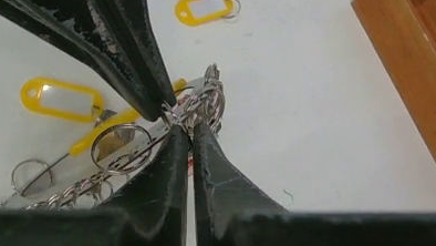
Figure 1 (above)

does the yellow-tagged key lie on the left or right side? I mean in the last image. left
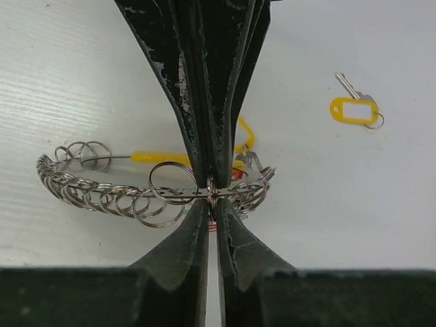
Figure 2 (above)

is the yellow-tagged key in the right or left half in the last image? right
